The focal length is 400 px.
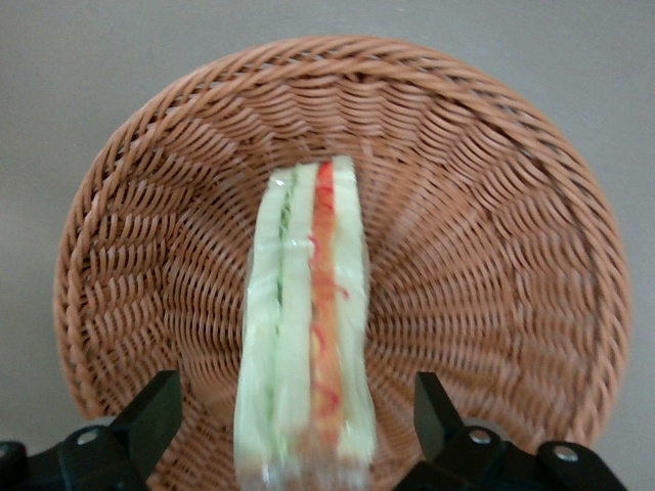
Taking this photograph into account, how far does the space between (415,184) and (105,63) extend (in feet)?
0.642

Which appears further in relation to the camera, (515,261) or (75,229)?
(515,261)

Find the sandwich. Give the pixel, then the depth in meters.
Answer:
(304, 306), 0.155 meters

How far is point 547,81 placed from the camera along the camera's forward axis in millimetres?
217

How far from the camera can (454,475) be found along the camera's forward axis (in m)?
0.085

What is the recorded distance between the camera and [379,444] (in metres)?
0.260

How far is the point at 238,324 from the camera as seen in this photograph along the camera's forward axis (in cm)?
24.7

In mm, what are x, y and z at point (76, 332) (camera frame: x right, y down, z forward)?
(-135, 44, 209)

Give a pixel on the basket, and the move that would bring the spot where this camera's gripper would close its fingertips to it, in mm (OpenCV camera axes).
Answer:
(490,235), offset (104, -61, 63)

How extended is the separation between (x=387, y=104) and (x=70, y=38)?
0.634ft

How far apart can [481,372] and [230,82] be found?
21.6cm

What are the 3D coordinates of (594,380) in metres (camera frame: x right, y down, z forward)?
(0.132, 0.065, 0.198)

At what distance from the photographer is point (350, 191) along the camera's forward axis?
0.599 ft

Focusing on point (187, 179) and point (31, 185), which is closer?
point (187, 179)

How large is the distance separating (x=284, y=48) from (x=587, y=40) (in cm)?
16.4

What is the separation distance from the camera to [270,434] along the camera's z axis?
0.135m

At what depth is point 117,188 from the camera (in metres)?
0.197

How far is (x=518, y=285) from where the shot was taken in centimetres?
23.0

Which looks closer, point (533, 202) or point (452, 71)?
point (452, 71)
